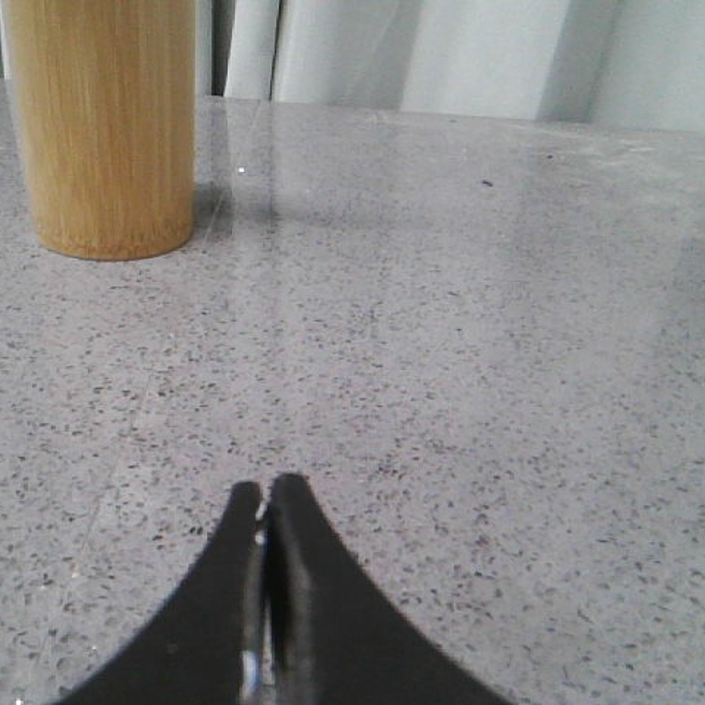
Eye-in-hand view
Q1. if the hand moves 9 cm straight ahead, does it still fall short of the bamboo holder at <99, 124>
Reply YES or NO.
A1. YES

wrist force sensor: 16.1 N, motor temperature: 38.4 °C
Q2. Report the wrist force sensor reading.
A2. The wrist force sensor reads 16.1 N.

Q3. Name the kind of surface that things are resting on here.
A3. A speckled grey stone-like surface

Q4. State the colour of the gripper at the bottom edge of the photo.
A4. The gripper is black or dark grey.

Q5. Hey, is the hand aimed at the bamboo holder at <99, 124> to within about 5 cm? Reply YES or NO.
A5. NO

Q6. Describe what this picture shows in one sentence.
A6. A dark gripper points across a speckled grey surface towards a light brown, wooden-looking cylinder at the upper left, with pale, fabric-like folds behind it.

